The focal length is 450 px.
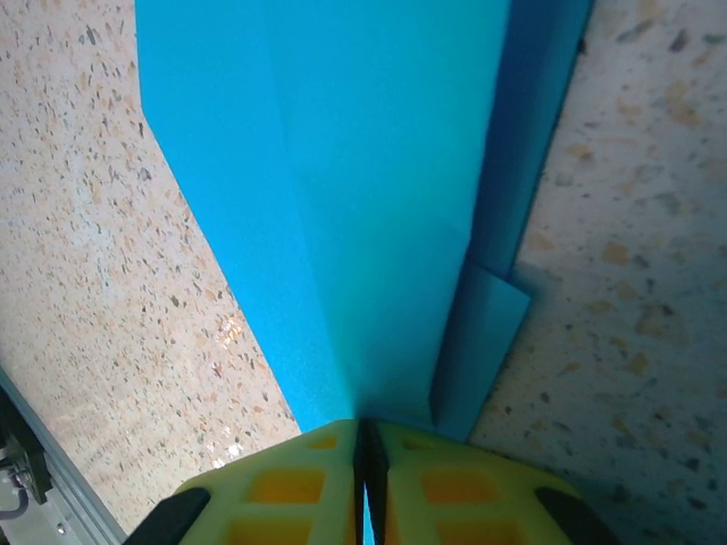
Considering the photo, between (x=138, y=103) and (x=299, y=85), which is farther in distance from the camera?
(x=138, y=103)

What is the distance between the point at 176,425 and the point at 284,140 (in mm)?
122

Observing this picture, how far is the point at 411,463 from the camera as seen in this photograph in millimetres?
69

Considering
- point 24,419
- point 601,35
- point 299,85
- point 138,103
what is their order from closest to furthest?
point 601,35 < point 299,85 < point 138,103 < point 24,419

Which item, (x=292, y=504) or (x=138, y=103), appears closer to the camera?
(x=292, y=504)

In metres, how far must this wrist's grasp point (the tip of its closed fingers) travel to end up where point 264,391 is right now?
0.035

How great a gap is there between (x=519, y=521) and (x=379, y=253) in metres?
0.043

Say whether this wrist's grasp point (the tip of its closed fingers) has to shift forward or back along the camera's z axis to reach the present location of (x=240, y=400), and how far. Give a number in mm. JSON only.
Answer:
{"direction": "forward", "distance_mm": 31}

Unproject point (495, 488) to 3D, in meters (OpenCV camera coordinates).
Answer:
(0.019, 0.031, 0.064)

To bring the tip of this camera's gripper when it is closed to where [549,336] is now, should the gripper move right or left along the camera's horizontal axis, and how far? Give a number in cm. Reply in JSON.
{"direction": "right", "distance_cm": 2.5}

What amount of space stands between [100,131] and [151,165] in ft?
0.090

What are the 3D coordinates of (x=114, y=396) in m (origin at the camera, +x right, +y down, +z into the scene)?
(-0.110, 0.052, 0.193)

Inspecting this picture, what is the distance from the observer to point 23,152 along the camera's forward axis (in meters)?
0.176

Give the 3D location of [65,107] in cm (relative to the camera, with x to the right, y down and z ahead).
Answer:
(-9.5, -5.4, 14.0)

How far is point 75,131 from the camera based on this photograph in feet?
0.459

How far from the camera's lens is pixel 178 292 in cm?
12.8

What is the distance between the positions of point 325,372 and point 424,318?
0.031 m

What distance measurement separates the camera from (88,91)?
127 millimetres

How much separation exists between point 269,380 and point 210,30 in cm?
7.9

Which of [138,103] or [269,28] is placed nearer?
[269,28]

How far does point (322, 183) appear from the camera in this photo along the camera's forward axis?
78 millimetres

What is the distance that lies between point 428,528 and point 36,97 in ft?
0.591

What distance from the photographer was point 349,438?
0.078 meters

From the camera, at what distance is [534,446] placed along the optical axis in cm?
7.0

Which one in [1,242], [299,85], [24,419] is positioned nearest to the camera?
[299,85]

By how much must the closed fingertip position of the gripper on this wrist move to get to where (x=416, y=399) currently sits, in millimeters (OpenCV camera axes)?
(8, -12, -12)

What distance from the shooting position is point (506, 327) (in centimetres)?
6.6
